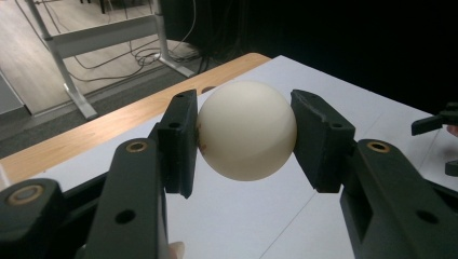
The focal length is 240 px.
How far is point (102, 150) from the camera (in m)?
0.38
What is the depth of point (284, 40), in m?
1.48
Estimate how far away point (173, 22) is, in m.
1.96
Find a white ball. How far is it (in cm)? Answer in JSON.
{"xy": [246, 128], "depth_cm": 9.7}
